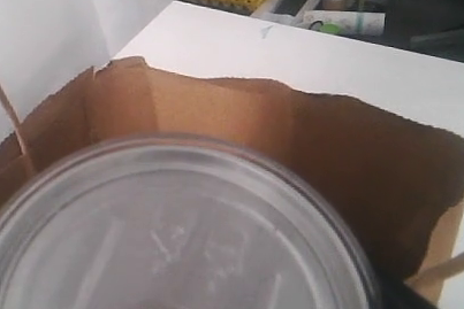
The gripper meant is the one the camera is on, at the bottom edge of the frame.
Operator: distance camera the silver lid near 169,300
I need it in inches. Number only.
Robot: 3.7
